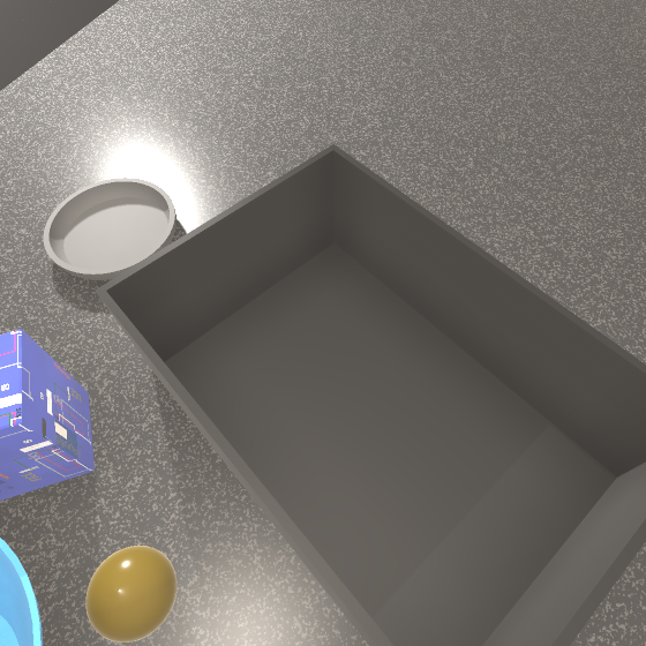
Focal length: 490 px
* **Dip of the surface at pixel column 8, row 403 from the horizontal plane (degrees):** 0 degrees
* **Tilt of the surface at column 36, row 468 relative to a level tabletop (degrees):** 90 degrees
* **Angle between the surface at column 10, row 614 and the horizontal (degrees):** 54 degrees
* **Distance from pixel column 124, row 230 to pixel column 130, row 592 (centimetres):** 26 centimetres
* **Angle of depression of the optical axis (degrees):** 58 degrees
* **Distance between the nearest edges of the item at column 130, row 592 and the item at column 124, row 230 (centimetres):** 18 centimetres
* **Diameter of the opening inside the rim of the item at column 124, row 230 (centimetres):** 9 centimetres
